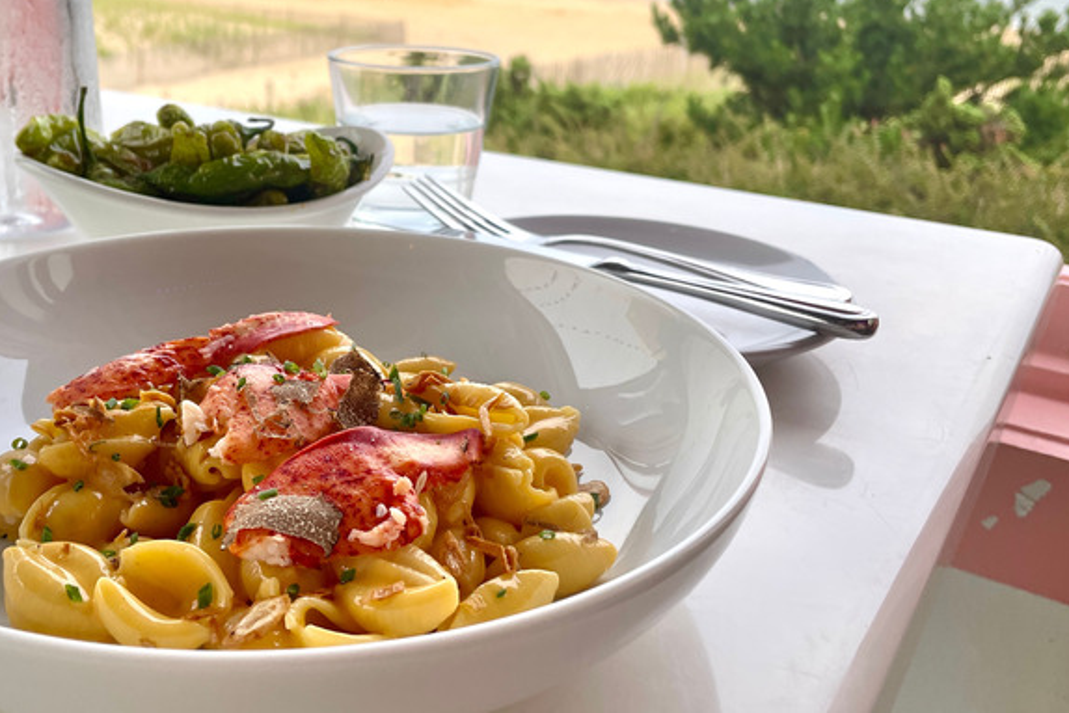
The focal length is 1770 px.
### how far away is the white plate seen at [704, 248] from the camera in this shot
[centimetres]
It's 65.8 cm away.

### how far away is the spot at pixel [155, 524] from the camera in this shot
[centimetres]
It's 43.5 cm away.

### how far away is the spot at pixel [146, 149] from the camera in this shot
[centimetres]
It's 62.9 cm away.

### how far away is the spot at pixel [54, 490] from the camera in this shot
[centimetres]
It's 43.6 cm away.

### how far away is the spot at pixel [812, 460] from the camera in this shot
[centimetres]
It's 51.1 cm away.

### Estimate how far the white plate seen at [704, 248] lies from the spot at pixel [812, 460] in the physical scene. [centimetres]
Roughly 16.1 cm in a straight line.

